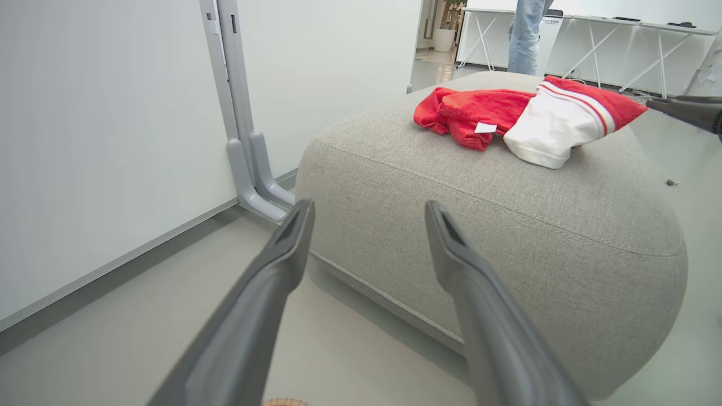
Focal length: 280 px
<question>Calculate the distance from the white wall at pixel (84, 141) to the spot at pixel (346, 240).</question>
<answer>about 0.462 metres</answer>
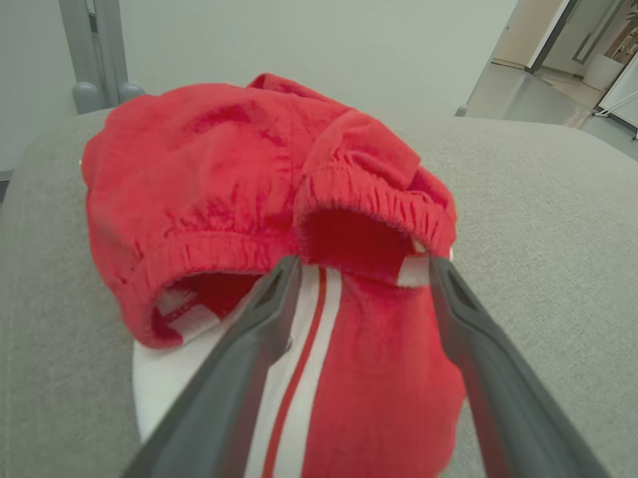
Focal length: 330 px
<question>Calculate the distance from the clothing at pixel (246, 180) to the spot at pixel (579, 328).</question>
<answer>about 0.263 metres</answer>
